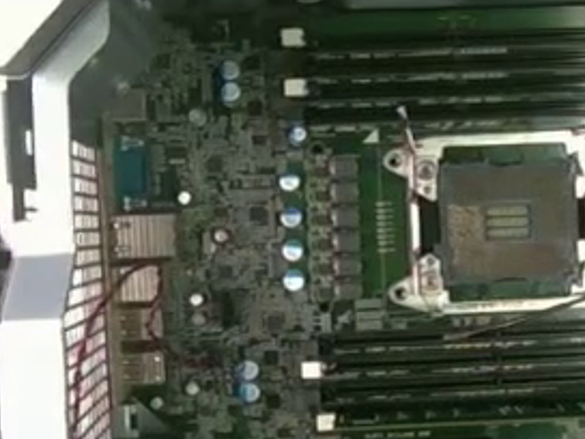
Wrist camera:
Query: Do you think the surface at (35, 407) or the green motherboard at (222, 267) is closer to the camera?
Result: The surface at (35, 407) sits closer.
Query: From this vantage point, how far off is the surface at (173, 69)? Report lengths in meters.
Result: About 0.36 m from the camera.
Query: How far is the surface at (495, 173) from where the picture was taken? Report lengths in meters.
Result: 0.35 m, roughly.
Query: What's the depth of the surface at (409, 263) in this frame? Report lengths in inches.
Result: Maybe 14 in.
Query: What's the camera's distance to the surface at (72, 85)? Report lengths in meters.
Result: The depth is 0.23 m.
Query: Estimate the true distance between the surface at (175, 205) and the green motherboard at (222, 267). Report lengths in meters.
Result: 0.03 m or so.
